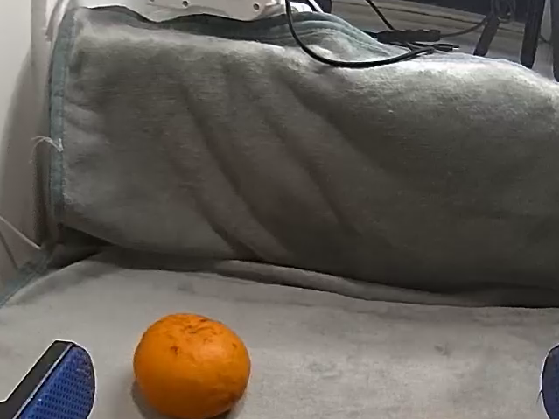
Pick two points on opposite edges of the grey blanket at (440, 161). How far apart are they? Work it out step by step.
Real size ≈ 20.0 cm
Edges: (423, 289), (455, 55)
Apparent size = √((455 - 423)² + (289 - 55)²) = 236 px
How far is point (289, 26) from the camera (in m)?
0.421
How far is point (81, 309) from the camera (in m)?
0.382
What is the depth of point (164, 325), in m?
0.313
